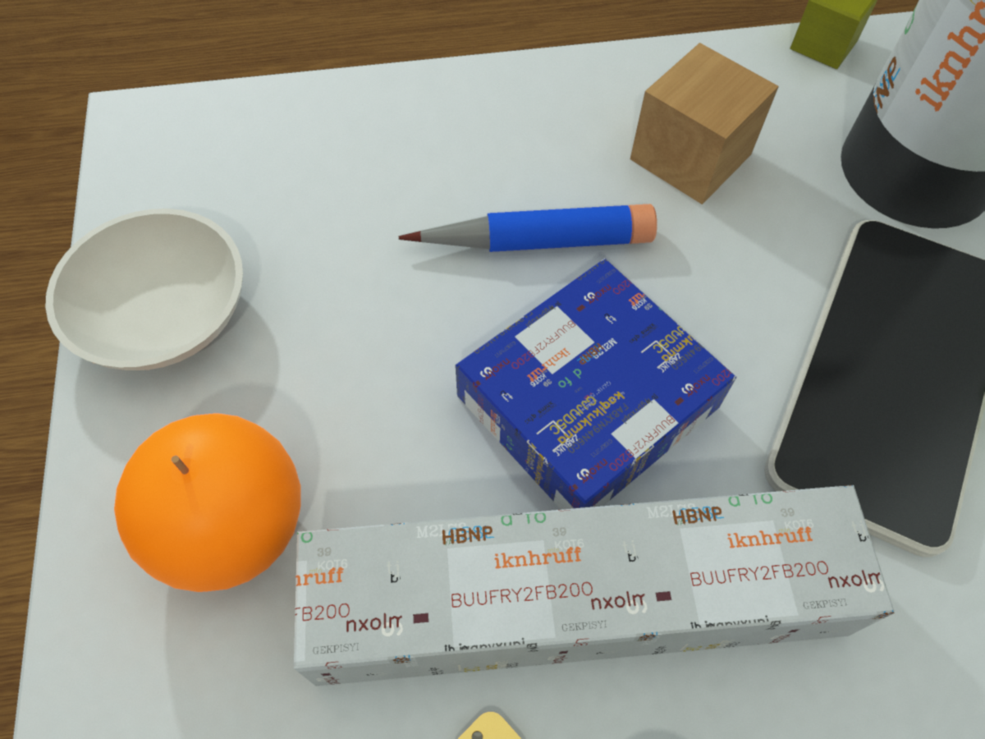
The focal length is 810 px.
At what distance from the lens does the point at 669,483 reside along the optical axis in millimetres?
331

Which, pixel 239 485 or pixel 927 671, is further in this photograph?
pixel 927 671

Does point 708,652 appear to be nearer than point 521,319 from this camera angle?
Yes

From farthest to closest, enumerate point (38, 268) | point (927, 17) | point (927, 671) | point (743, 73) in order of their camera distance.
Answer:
point (38, 268) → point (743, 73) → point (927, 17) → point (927, 671)

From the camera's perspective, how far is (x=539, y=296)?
375 millimetres

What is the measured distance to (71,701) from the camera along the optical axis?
0.289 metres

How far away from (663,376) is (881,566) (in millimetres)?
111

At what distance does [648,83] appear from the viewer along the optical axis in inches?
17.42

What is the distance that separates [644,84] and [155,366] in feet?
0.951

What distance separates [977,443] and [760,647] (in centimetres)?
13.2

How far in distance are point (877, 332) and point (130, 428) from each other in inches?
12.72

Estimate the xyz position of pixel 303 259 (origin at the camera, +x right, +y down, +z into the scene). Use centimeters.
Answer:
(-8.9, -5.2, 38.3)

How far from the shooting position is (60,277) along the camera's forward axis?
0.348m

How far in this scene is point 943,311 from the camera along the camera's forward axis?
0.363 meters

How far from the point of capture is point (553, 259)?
38.5cm

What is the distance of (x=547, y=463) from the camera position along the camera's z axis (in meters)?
0.304

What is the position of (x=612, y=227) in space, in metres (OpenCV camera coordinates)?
(0.055, -0.065, 0.375)
